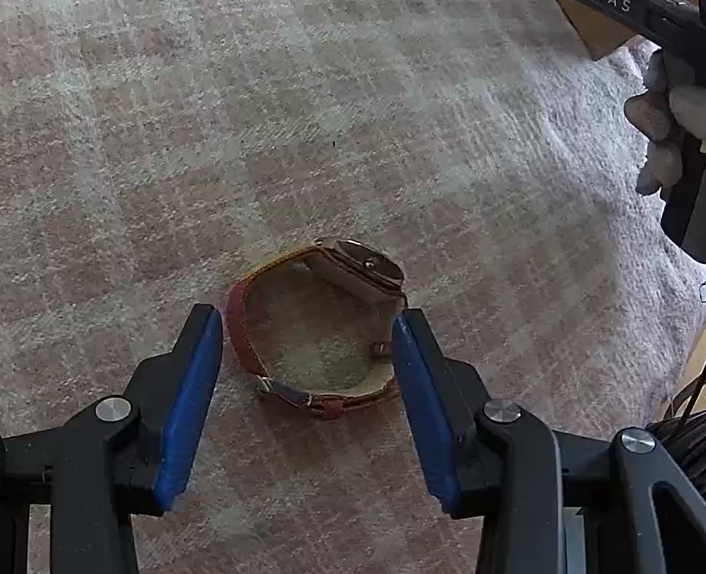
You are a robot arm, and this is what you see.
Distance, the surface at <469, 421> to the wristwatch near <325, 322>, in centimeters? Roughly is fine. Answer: 9 cm
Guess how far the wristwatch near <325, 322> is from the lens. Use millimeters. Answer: 167 mm
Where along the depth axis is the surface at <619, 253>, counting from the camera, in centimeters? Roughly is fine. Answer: 26 cm
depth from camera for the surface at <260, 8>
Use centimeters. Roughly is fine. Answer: 17 cm
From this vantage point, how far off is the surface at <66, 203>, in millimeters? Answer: 130 mm
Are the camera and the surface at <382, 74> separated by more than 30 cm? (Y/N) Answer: N
